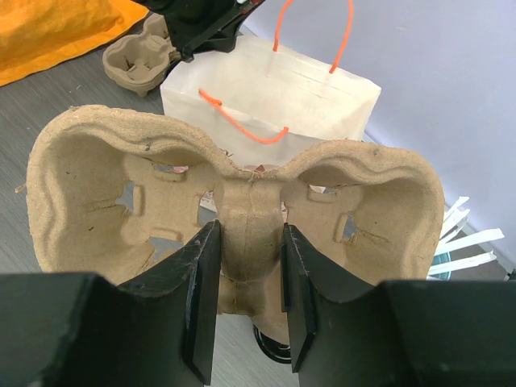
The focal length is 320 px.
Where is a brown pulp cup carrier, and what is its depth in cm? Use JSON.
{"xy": [93, 149], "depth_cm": 16.0}
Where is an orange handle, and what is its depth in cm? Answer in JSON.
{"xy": [344, 43], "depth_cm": 59.1}
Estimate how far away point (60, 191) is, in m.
0.152
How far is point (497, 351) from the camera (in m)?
0.030
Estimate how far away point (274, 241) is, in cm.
14.2
